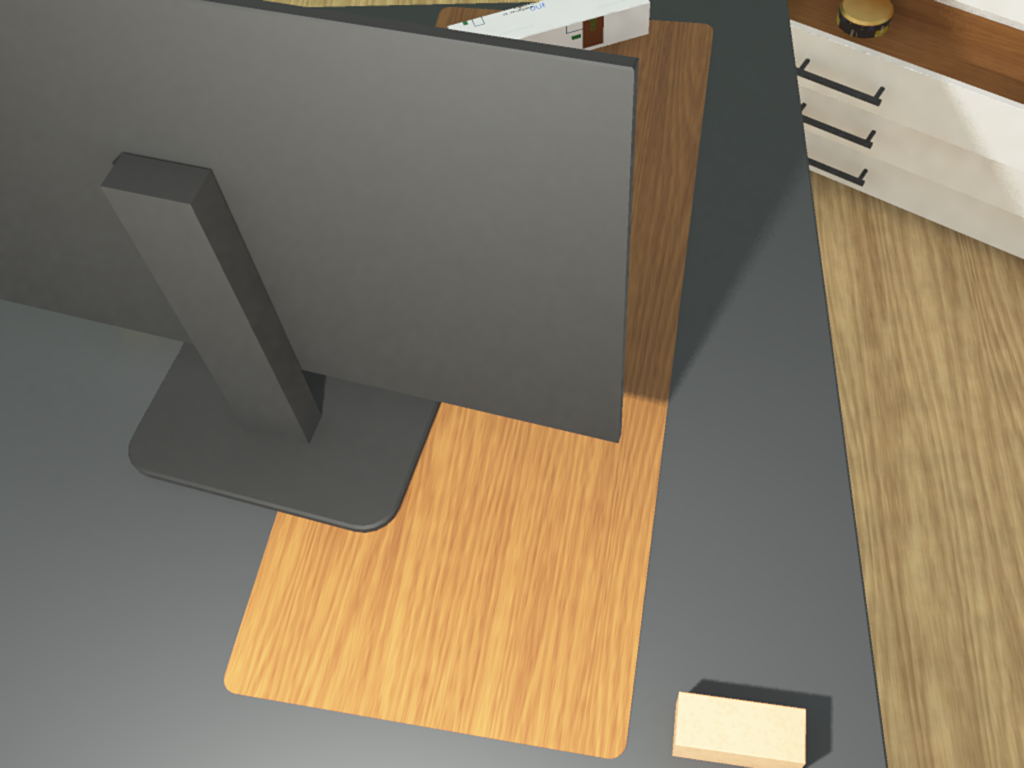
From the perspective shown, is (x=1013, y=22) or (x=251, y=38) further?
(x=1013, y=22)

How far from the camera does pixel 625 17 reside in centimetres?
97.9

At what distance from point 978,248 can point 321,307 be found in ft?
4.760

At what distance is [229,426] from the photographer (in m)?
0.793

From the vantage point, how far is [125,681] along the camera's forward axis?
706 mm

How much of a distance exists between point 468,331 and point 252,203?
14.5 centimetres

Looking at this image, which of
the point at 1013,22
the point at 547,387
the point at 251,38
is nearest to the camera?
the point at 251,38

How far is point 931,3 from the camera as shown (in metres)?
1.671

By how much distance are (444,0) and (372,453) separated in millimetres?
1668

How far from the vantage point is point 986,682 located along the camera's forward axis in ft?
4.564

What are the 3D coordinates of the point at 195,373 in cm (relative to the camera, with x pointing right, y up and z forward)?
(-25.1, 0.8, 82.1)

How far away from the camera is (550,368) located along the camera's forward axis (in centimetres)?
63.5

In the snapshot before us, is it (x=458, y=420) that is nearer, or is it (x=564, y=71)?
(x=564, y=71)

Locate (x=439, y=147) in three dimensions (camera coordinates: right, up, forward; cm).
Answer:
(-3.5, 11.3, 49.4)

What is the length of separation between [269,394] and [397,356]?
10.8 cm

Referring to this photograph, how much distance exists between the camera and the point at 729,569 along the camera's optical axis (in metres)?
0.718

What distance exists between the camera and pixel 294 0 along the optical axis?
2231mm
